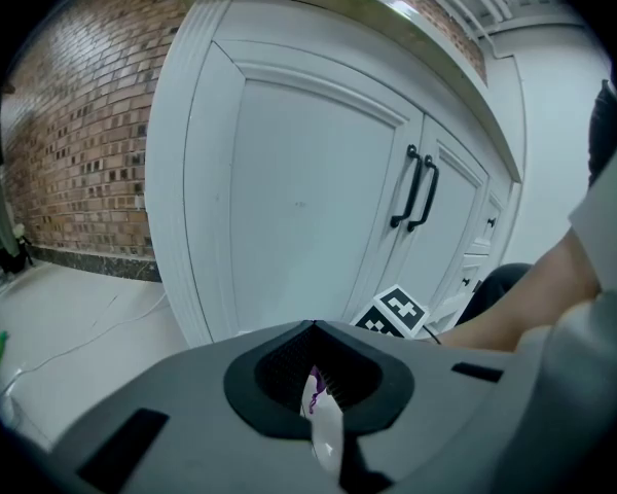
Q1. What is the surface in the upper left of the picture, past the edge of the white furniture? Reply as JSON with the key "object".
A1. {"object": "brick wall"}

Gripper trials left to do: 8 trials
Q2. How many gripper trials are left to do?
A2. There are 8 trials left to do.

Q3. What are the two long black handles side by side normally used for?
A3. They are used for pulling the doors they are fixed to open and closed.

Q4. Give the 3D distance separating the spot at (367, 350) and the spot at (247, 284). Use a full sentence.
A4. The straight-line distance between the spot at (367, 350) and the spot at (247, 284) is 0.175 meters.

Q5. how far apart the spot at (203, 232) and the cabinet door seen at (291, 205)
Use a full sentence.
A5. Measured in 3D, the distance from the spot at (203, 232) to the cabinet door seen at (291, 205) is 0.104 meters.

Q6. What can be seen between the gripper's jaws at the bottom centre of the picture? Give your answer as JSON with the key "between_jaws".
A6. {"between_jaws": "a white object with a purple mark"}

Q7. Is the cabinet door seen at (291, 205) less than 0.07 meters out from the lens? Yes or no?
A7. no

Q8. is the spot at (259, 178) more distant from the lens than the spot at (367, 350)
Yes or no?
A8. yes

